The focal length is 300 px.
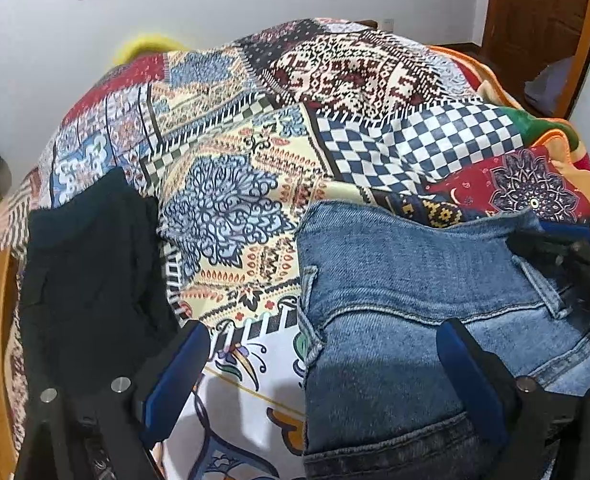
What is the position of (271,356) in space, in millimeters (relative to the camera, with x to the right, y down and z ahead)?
(-13, 59, 141)

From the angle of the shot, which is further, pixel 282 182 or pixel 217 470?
pixel 282 182

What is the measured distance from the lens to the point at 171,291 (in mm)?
202

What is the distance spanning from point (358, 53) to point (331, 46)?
54 mm

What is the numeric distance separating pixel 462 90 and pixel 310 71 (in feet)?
0.69

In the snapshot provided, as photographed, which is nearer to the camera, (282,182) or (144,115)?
(282,182)

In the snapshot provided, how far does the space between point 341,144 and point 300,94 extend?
0.14 meters

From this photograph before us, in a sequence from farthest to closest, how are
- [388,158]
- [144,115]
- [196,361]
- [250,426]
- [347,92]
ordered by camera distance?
1. [144,115]
2. [347,92]
3. [388,158]
4. [250,426]
5. [196,361]

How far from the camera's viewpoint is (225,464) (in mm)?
109

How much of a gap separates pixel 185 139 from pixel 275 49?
0.21 m

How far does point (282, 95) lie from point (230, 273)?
0.28 meters

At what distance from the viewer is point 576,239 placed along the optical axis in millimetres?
109

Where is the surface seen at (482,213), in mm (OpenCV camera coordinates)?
(140, -20, 188)

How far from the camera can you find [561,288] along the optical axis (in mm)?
116

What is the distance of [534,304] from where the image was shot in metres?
0.12

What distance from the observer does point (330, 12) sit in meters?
1.15

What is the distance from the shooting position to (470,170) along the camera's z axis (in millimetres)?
237

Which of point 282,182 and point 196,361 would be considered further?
point 282,182

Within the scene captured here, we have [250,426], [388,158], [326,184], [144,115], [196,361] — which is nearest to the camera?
[196,361]

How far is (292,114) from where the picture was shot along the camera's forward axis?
0.27 m

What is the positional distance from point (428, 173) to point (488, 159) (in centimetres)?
6.9

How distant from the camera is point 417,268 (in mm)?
125

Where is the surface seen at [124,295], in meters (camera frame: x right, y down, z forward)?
(-0.113, 0.035, 0.168)
